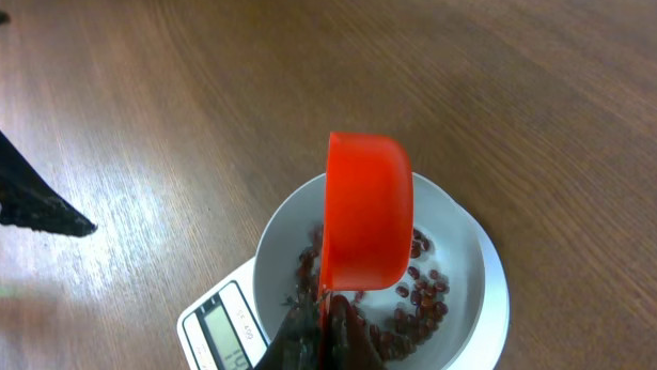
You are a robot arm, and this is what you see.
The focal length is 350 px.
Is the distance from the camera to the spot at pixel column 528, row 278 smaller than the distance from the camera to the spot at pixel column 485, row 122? Yes.
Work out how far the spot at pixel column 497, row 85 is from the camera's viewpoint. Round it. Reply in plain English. From the lens, the spot at pixel column 497, row 85 is about 30 cm away.
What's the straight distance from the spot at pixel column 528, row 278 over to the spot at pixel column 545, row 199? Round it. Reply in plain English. The distance of the spot at pixel column 528, row 278 from the spot at pixel column 545, row 199 is about 6 cm.
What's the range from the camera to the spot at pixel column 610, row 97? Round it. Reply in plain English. From where the picture was taken, the spot at pixel column 610, row 97 is about 27 cm away.
